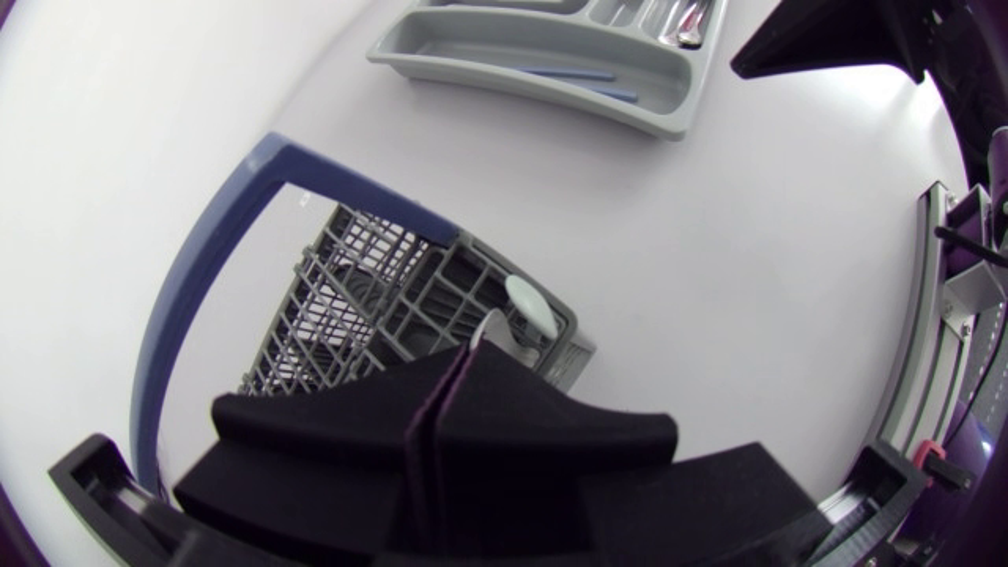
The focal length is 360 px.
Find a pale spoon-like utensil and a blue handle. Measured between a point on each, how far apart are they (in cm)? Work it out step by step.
Pale spoon-like utensil: at (528, 300), depth: about 11.6 cm
Blue handle: at (188, 284), depth: about 7.0 cm
Difference across the image: about 9.3 cm
Depth difference = 11.6 - 7.0 = 4.6 cm
Total distance = sqrt(difference across the image^2 + depth difference^2) = sqrt(9.3^2 + 4.6^2) = 10.4 cm
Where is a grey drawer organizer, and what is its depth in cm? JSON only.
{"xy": [536, 77], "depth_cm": 26.0}
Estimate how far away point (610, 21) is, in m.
0.290
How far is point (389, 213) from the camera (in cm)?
11.9
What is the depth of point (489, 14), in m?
0.310
